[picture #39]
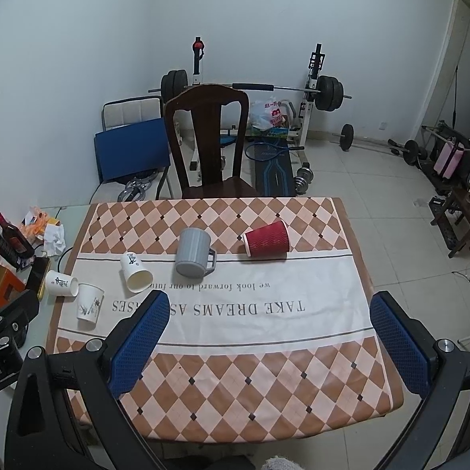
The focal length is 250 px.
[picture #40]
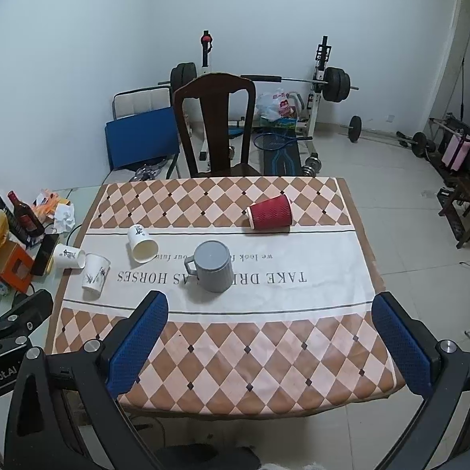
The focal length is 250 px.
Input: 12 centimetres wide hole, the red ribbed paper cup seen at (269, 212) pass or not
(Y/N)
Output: Y
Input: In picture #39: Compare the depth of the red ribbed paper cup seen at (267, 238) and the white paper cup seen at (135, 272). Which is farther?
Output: the red ribbed paper cup
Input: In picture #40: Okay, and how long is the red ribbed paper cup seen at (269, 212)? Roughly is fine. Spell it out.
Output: eleven centimetres
